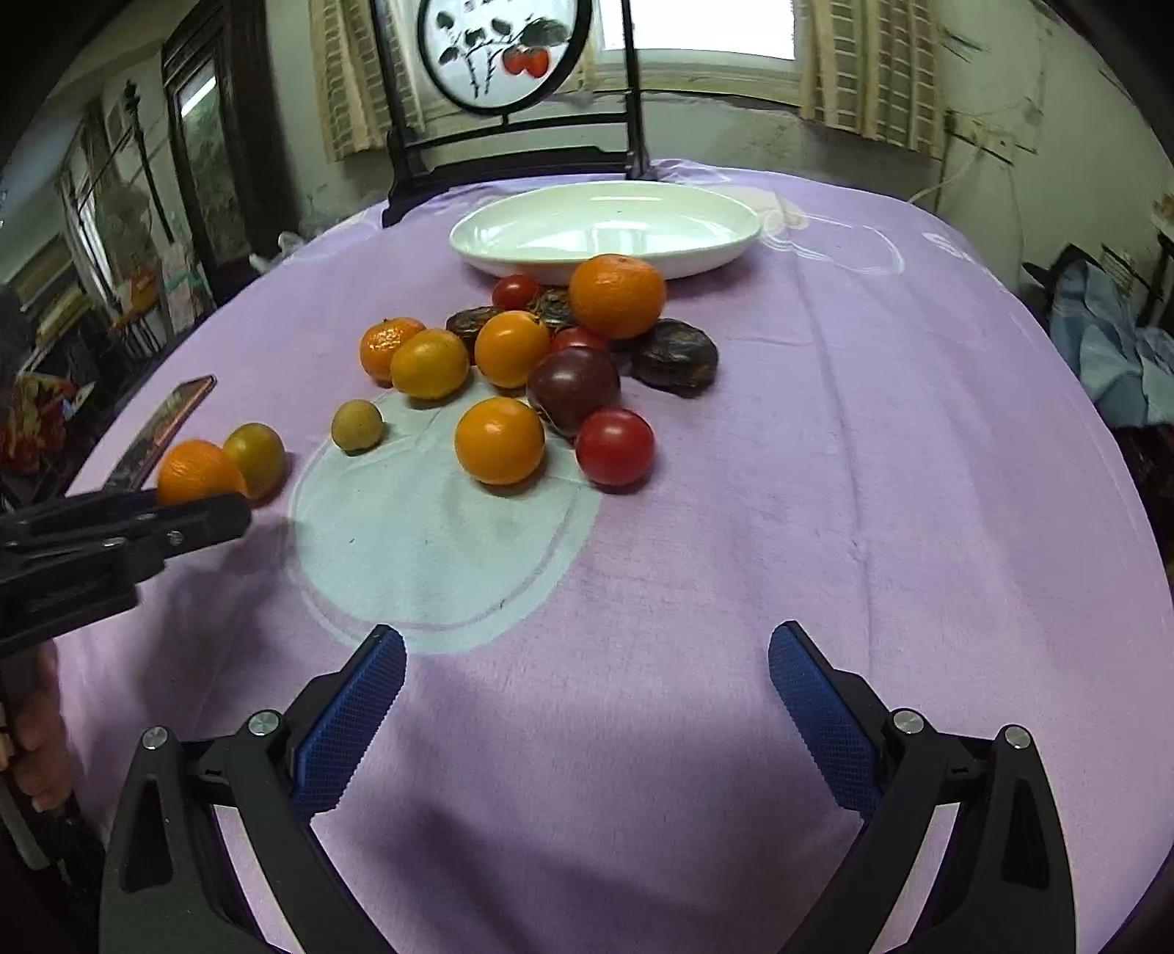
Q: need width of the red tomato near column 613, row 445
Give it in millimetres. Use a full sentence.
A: The red tomato near column 613, row 445 has a width of 30 millimetres.
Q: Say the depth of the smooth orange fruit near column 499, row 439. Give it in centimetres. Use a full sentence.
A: The distance from the camera to the smooth orange fruit near column 499, row 439 is 16.5 centimetres.
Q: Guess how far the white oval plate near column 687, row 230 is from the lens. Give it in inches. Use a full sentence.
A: The white oval plate near column 687, row 230 is at a depth of 13.5 inches.
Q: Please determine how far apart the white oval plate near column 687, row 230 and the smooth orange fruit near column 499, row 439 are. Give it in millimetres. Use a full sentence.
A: The real-world distance between the white oval plate near column 687, row 230 and the smooth orange fruit near column 499, row 439 is approximately 305 millimetres.
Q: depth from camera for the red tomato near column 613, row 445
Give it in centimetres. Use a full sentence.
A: The depth of the red tomato near column 613, row 445 is 16.3 centimetres.
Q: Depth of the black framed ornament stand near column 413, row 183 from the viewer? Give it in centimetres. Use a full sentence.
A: Relative to the camera, the black framed ornament stand near column 413, row 183 sits at a depth of 51.4 centimetres.
